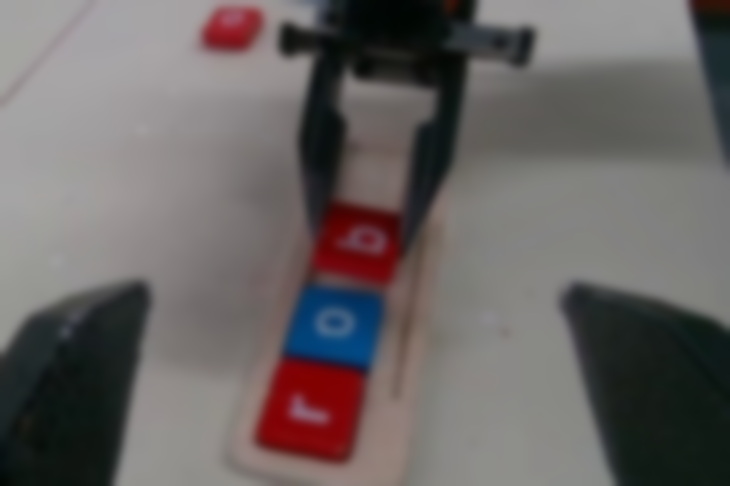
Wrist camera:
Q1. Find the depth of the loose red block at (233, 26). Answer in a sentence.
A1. The loose red block at (233, 26) is at a depth of 35.2 cm.

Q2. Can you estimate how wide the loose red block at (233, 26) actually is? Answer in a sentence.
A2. The loose red block at (233, 26) is approximately 3.4 cm in width.

